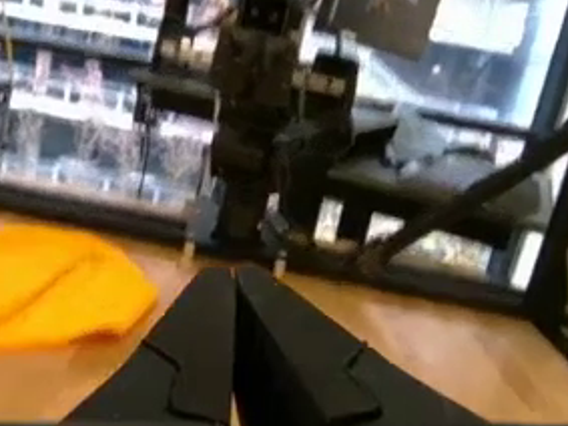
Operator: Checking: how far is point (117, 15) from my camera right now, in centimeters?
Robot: 322.2cm or so.
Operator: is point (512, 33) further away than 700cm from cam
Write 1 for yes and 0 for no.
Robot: 0
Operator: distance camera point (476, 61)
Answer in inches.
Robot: 140.9in, roughly.
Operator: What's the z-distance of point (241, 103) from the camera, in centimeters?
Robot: Looks like 72.3cm.
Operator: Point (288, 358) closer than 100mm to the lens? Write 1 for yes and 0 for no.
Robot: 1
